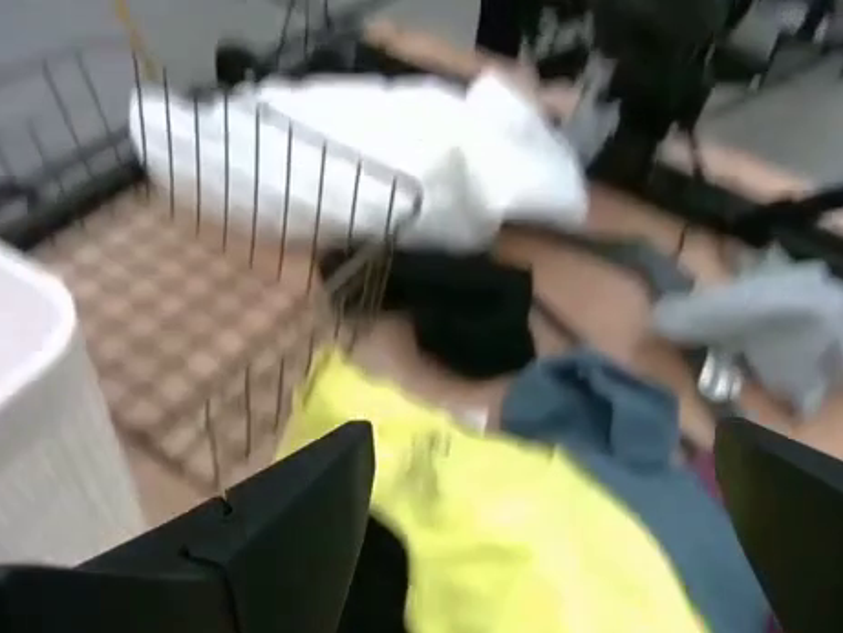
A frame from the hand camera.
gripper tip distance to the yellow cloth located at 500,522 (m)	0.212
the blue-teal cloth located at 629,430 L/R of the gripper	right
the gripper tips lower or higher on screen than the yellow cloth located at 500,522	higher
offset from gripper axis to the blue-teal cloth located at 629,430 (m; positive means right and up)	[0.083, -0.135]
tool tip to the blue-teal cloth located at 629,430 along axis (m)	0.245
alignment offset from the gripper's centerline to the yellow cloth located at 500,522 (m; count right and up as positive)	[-0.003, -0.140]
